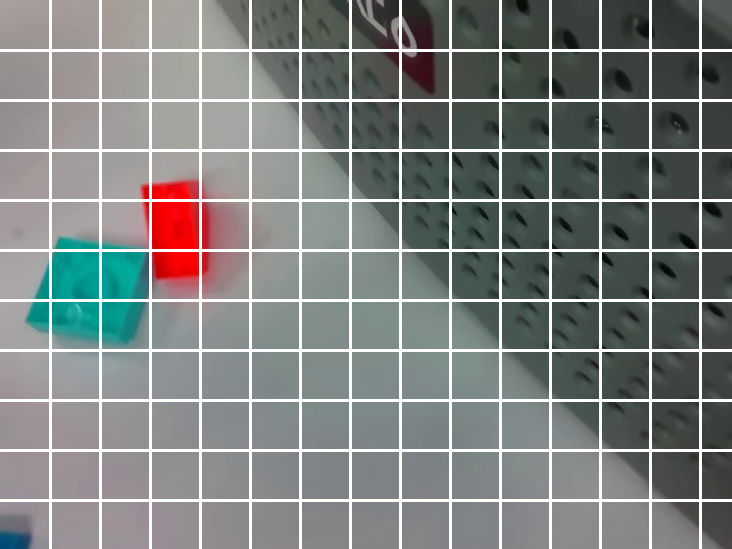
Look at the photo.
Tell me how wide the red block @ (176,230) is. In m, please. 0.021
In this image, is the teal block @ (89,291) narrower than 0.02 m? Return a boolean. False
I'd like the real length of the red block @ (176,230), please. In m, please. 0.032
